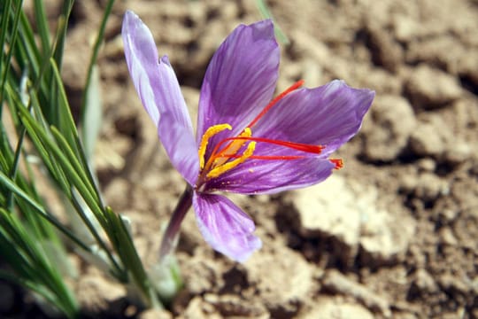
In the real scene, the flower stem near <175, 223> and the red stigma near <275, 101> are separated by 34 mm, point to point.
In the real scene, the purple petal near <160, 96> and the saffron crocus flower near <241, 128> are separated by 26 mm, point to point.
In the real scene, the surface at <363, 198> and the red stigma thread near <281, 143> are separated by 57 mm, point to point.
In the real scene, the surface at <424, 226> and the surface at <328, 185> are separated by 27 mm, point to point.
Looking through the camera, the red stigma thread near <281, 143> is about 175 mm away.
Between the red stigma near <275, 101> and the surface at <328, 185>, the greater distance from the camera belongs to the surface at <328, 185>.
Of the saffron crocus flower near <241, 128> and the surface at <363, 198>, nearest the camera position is the saffron crocus flower near <241, 128>.
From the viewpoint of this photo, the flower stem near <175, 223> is 185 mm away.
